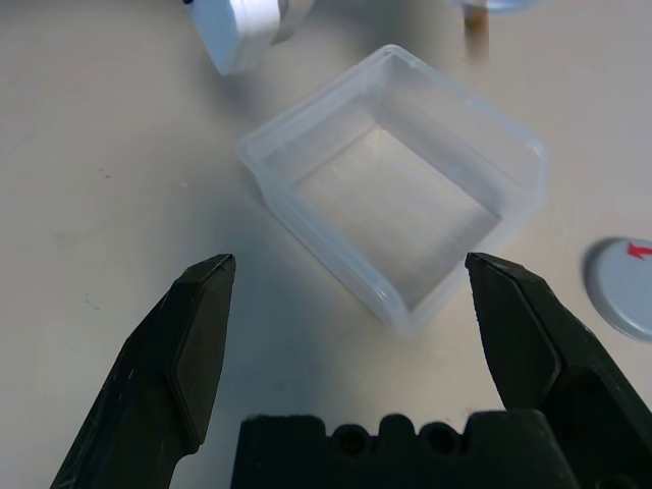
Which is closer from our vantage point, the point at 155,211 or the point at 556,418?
the point at 556,418

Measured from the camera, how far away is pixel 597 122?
0.25 meters

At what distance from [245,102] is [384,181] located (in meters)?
0.10

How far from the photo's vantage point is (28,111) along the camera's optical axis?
0.833ft

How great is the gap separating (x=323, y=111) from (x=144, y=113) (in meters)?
0.12

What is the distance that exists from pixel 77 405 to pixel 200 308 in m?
0.13

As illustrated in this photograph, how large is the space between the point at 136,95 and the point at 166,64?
0.108 ft

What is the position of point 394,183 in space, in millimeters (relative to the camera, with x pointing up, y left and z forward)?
(34, -43, 228)

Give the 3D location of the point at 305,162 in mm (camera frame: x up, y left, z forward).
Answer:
(46, 8, 226)

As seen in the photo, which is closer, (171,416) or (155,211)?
(171,416)

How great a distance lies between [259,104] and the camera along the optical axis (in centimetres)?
25.6

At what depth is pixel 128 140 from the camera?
0.797ft

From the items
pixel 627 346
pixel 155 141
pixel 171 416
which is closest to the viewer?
pixel 171 416

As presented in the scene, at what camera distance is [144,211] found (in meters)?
0.22

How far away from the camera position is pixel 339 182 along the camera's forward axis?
22.8 centimetres

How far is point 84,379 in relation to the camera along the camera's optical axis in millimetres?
179

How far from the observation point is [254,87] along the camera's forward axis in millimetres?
263

